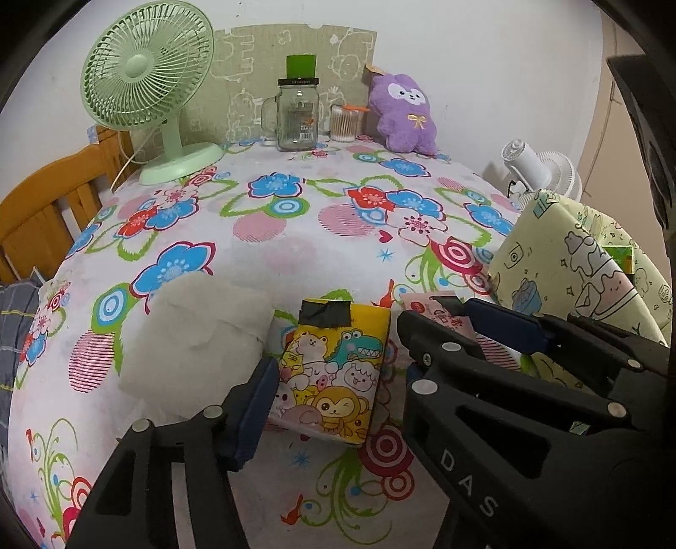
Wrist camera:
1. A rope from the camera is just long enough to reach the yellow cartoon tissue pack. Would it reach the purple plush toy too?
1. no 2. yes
1
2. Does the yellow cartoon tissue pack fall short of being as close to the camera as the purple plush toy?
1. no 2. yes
1
